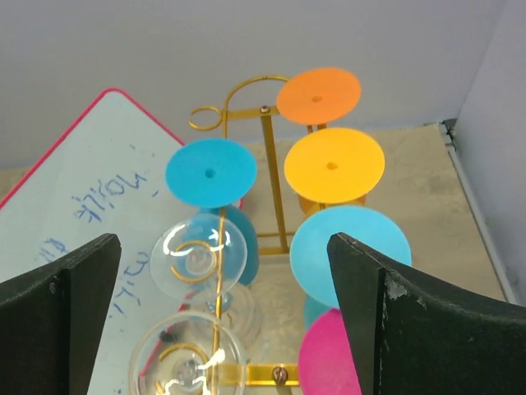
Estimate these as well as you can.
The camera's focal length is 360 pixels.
What direction, left or right, puts the gripper in line with the pink bowl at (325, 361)?
Right.

